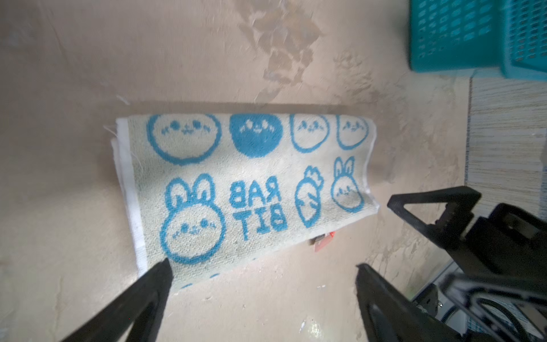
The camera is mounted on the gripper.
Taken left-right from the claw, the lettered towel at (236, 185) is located 2 centimeters left.
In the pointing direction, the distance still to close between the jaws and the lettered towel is 8 centimeters.
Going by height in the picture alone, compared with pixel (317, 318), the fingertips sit higher.
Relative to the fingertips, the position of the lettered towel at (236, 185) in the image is higher.
